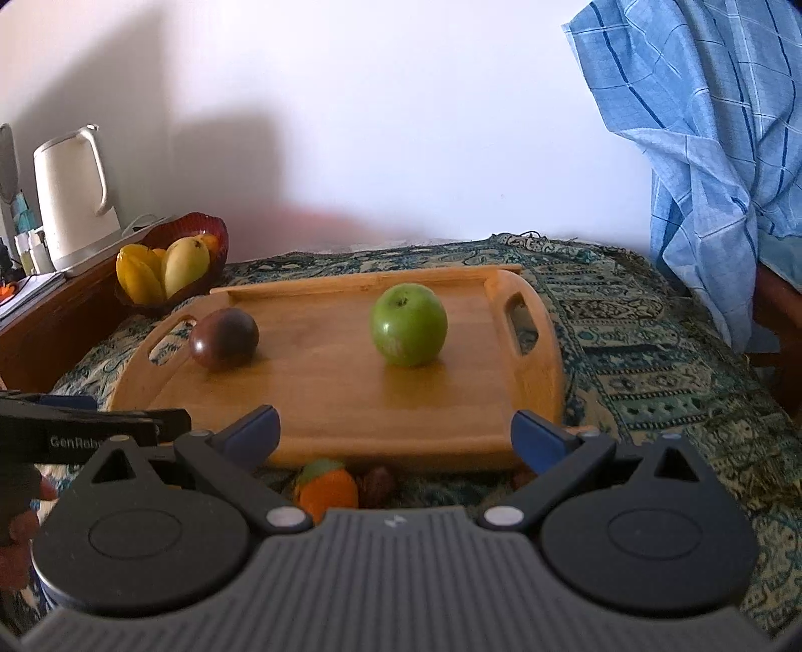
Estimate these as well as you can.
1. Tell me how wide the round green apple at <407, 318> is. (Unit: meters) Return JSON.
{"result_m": 0.055}
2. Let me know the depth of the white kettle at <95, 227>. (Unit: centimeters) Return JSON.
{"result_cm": 50.2}
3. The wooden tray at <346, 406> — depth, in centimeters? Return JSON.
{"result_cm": 25.7}
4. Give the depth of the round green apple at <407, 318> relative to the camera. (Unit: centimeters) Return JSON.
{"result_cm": 26.0}
